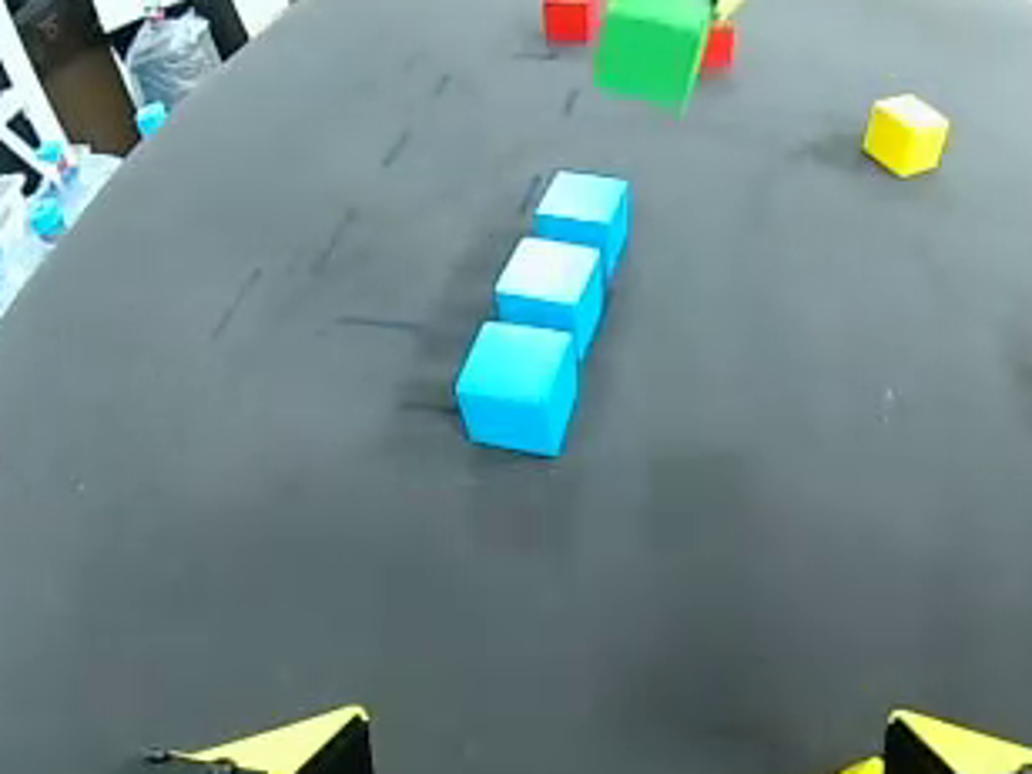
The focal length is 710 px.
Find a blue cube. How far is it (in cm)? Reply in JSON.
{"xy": [514, 390], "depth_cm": 21.2}
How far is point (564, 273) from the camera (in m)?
0.239
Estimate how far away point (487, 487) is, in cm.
22.9
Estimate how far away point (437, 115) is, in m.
0.351
